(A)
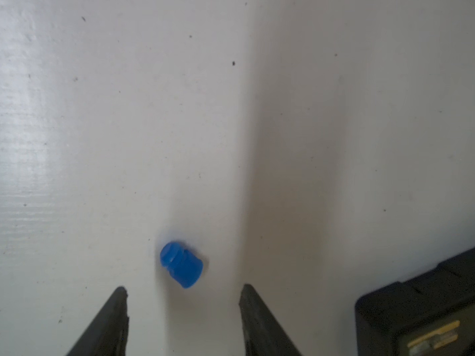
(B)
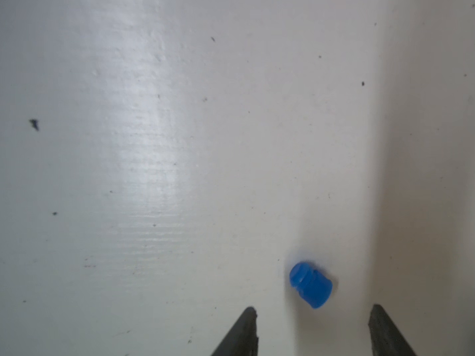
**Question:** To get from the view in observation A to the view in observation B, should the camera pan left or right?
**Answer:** left

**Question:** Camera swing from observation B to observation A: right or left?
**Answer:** right

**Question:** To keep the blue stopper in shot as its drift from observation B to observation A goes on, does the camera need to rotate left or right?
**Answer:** left

